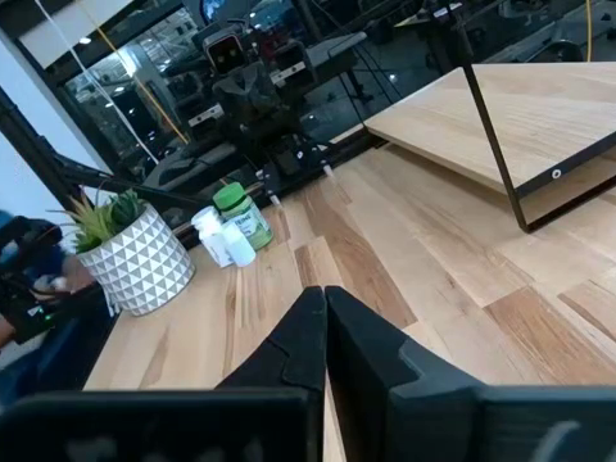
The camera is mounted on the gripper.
> Tell me which of the surface at [198, 345] and the surface at [277, 81] sits nearer to the lens. Answer in JSON.
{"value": "surface at [198, 345]"}
> Tell me which of the surface at [585, 304] and the surface at [356, 196] sits nearer to the lens. Answer in JSON.
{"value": "surface at [585, 304]"}
> Tell me which of the surface at [132, 42] and the surface at [268, 157] sits nearer to the lens. Answer in JSON.
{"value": "surface at [268, 157]"}
